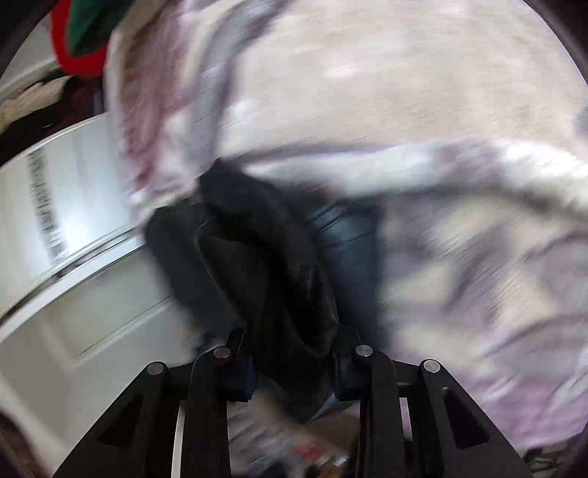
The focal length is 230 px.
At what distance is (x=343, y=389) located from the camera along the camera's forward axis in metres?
0.067
